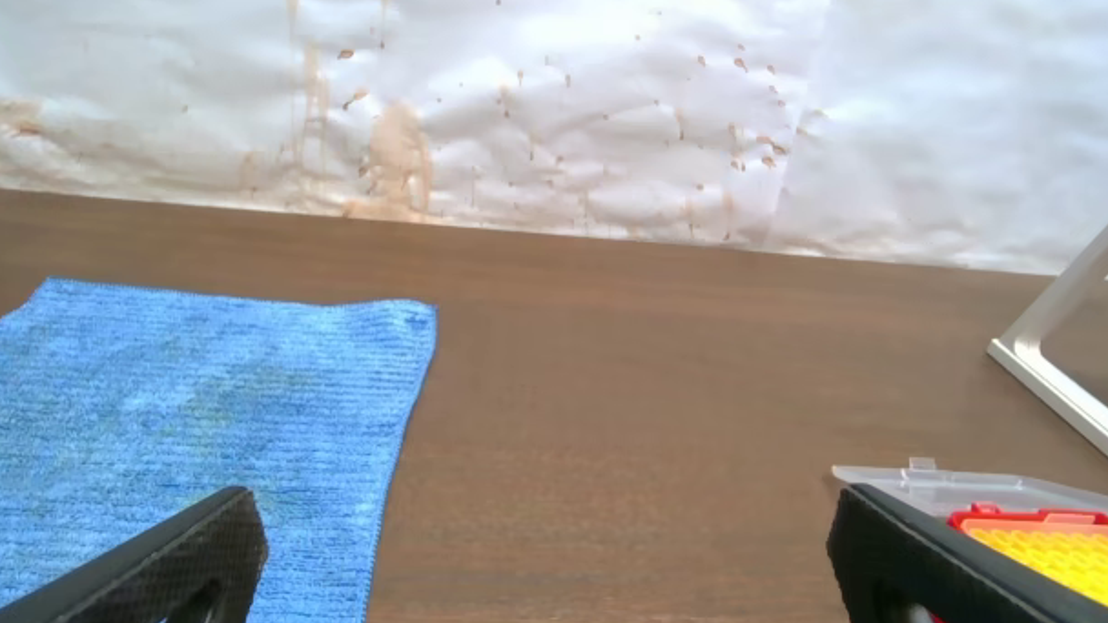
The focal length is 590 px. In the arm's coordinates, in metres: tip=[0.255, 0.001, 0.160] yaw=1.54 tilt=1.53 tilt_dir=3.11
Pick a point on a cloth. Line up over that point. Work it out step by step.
Cloth: at (153, 396)
Where the gripper would land: below the image
Error right in the image ≈ -0.226 m
Error up in the image ≈ 0.199 m
Image right, in the arm's axes = (cos(yaw), sin(yaw)) = (cos(1.54), sin(1.54)) = (0.031, 1.000)
Image up, in the arm's axes = (-sin(yaw), cos(yaw)) = (-1.000, 0.031)
Move = error right · image right + error up · image up = -0.226 · (0.031, 1.000) + 0.199 · (-1.000, 0.031) = (-0.206, -0.220) m
New position = tip + move = (0.255, 0.001) + (-0.206, -0.220) = (0.049, -0.219) m
Distance to move = √((-0.206)² + (-0.220)²) = 0.301 m
Lined up before moving (within 0.02 m)? 0.301 ≥ 0.02, so no
